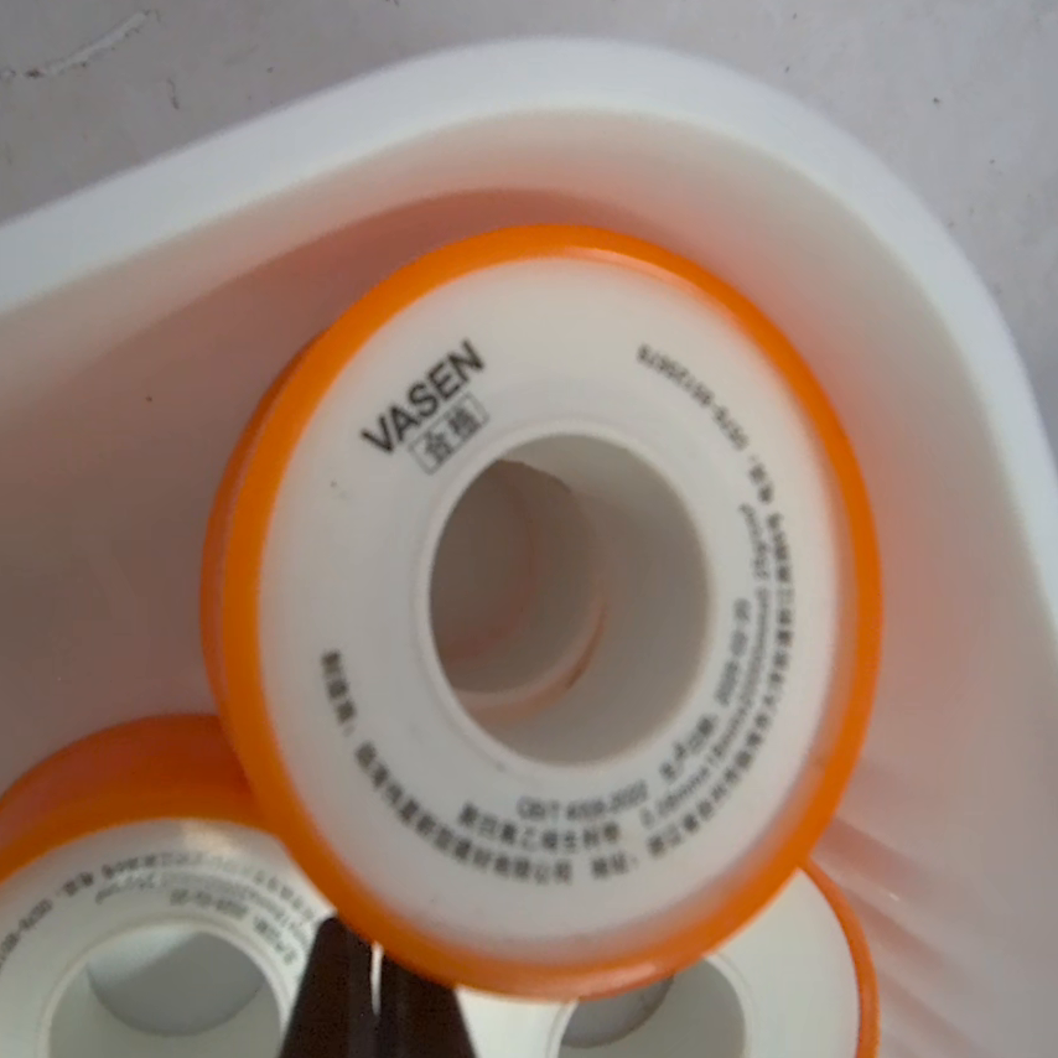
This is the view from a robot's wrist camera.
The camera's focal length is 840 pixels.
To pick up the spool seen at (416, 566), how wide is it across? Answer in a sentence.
I'd put it at 2.7 inches.
